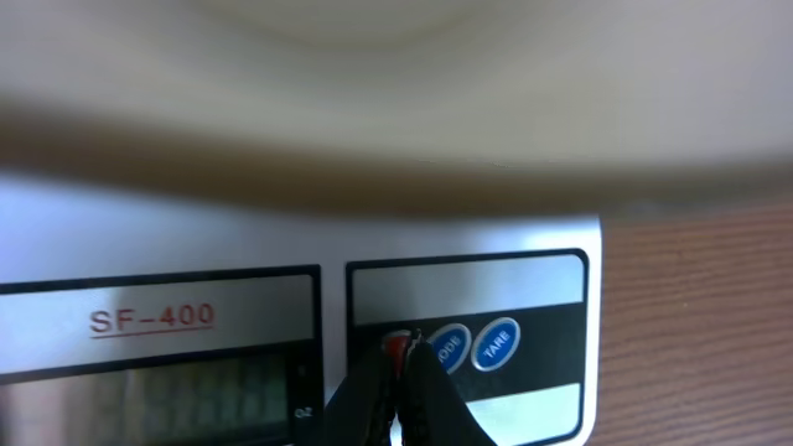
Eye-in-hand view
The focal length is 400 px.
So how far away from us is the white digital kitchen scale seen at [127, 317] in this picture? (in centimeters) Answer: The white digital kitchen scale seen at [127, 317] sits 8.0 centimetres from the camera.
